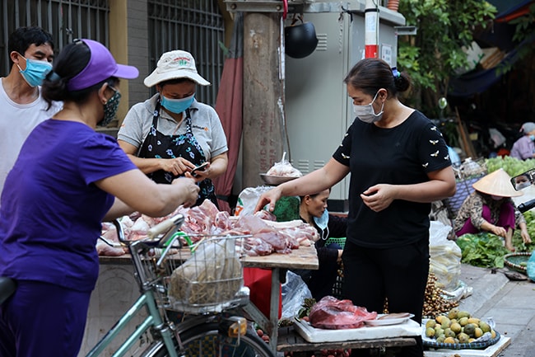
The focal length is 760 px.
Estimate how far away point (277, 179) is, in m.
5.76
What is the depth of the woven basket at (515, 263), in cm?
875.0
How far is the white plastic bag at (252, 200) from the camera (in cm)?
593.8
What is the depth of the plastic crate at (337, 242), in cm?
616.4
